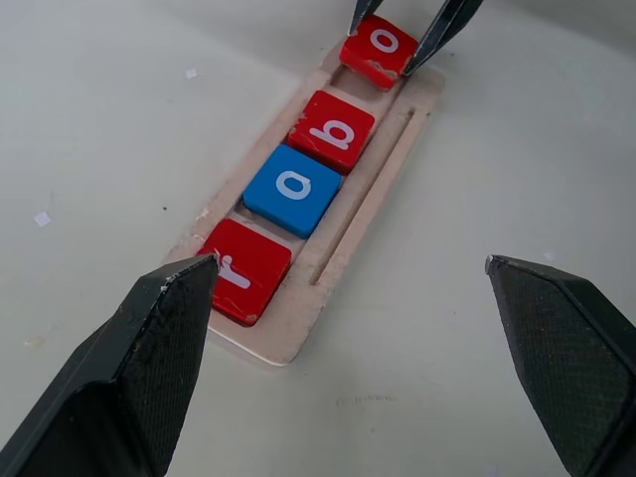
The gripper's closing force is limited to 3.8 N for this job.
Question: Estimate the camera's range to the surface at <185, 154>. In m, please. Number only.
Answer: 0.174

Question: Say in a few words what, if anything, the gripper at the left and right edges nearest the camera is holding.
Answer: Nothing, its jaws are open

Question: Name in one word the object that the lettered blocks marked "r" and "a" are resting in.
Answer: Tray

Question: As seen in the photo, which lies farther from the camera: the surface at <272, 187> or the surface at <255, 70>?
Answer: surface at <255, 70>

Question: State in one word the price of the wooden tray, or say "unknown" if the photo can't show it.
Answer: Unknown

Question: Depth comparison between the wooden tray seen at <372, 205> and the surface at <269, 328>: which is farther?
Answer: wooden tray seen at <372, 205>

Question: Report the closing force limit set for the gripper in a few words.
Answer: 3.8 N

